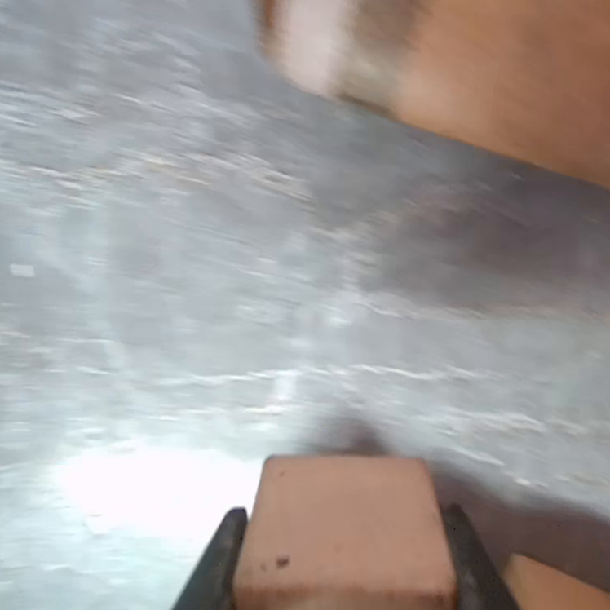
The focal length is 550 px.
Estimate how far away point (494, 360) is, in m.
0.165
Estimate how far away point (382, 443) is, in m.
0.170
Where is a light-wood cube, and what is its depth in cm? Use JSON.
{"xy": [346, 584], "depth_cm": 7.6}
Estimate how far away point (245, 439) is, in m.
0.174
